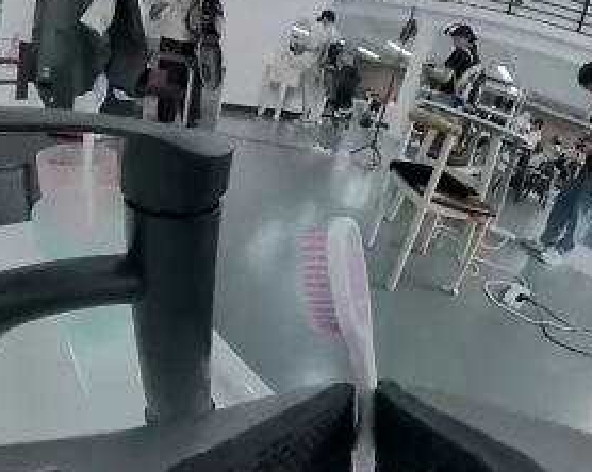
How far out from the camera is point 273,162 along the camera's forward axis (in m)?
2.524

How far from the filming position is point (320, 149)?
3306mm

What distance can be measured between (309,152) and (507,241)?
201.1 cm

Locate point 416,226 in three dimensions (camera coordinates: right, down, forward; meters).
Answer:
(0.438, -0.034, 1.118)

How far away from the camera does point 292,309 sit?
1061mm

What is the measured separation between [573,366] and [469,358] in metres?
0.524

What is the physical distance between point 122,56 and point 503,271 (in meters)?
2.628

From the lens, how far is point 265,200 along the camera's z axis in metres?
1.820

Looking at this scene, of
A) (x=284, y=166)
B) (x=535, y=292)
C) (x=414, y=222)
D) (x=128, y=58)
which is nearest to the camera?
(x=414, y=222)

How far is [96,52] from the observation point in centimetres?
184.7

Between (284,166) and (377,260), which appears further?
(284,166)

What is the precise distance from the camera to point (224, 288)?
1099mm

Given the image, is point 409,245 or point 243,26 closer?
point 409,245

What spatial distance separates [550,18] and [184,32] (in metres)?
5.583

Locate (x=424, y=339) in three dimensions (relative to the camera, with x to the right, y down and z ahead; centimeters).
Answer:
(42.7, 35.8, 100.4)

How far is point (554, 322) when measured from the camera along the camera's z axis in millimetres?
1192

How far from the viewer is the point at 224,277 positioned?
114.7 cm
